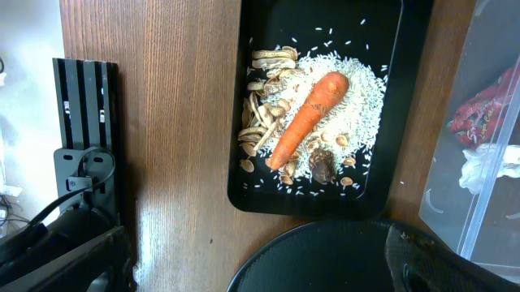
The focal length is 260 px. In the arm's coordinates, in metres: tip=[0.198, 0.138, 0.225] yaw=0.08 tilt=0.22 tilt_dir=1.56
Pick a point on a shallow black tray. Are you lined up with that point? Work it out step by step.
Shallow black tray: at (237, 154)
Where the gripper would land: (256, 129)
Error right in the image ≈ -0.025 m
Error up in the image ≈ -0.032 m
Image right, in the arm's axes = (cos(yaw), sin(yaw)) = (cos(0.08), sin(0.08)) = (0.997, 0.080)
Image up, in the arm's axes = (-sin(yaw), cos(yaw)) = (-0.080, 0.997)
Move = error right * image right + error up * image up = -0.025 * (0.997, 0.080) + (-0.032) * (-0.080, 0.997) = (-0.022, -0.034) m
New position = tip + move = (0.198, 0.138) + (-0.022, -0.034) = (0.176, 0.104) m
Length of the move = sqrt((-0.022)^2 + (-0.034)^2) = 0.040 m
Lined up (within 0.02 m)? 0.040 >= 0.02, so no
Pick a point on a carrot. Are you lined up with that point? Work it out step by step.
Carrot: at (309, 118)
Where the gripper would land: (256, 129)
Error right in the image ≈ 0.058 m
Error up in the image ≈ 0.018 m
Image right, in the arm's axes = (cos(yaw), sin(yaw)) = (cos(0.08), sin(0.08)) = (0.997, 0.080)
Image up, in the arm's axes = (-sin(yaw), cos(yaw)) = (-0.080, 0.997)
Move = error right * image right + error up * image up = 0.058 * (0.997, 0.080) + 0.018 * (-0.080, 0.997) = (0.056, 0.023) m
New position = tip + move = (0.198, 0.138) + (0.056, 0.023) = (0.254, 0.161) m
Length of the move = sqrt(0.056^2 + 0.023^2) = 0.061 m
Lined up (within 0.02 m)? 0.061 >= 0.02, so no
